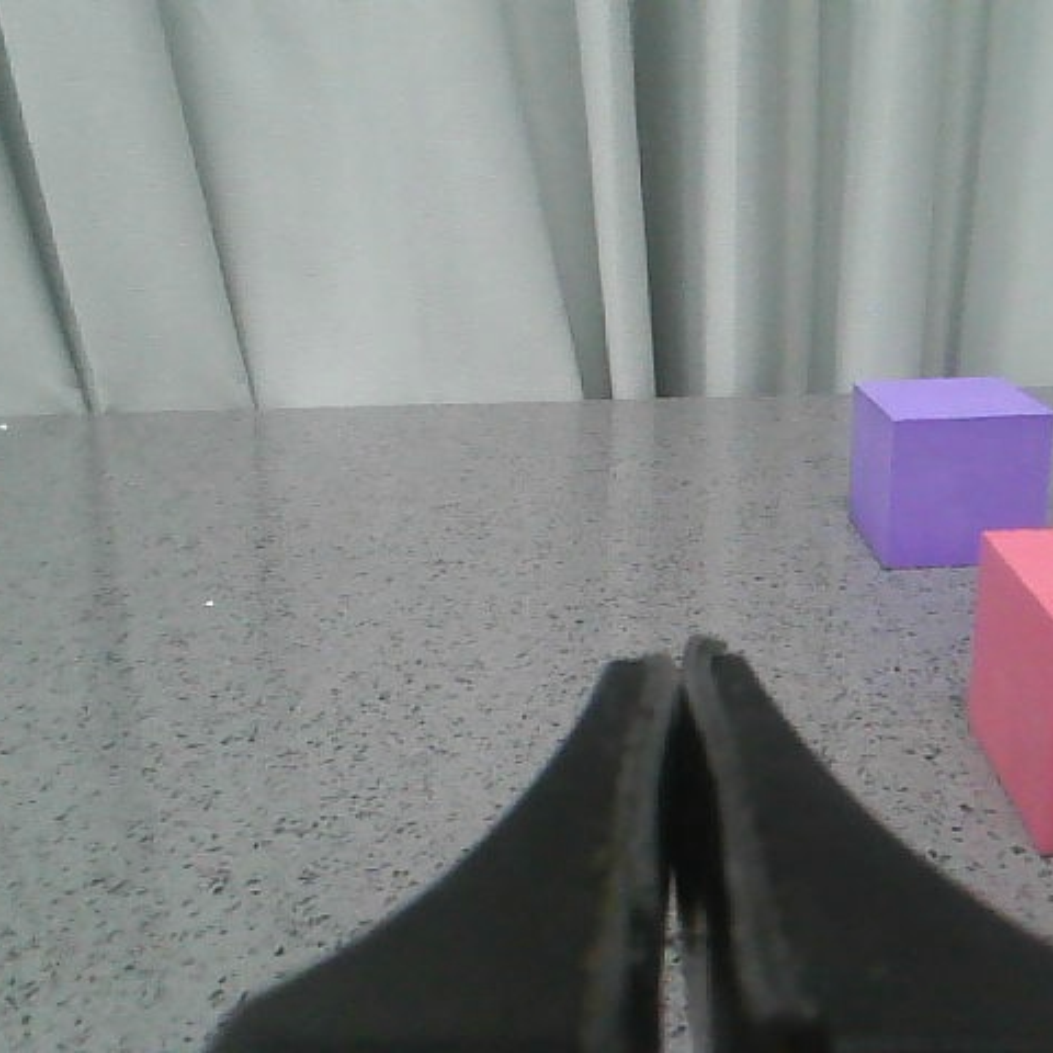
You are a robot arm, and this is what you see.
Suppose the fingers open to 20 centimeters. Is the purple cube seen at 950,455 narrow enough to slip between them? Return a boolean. true
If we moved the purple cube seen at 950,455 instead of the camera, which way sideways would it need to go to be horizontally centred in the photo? left
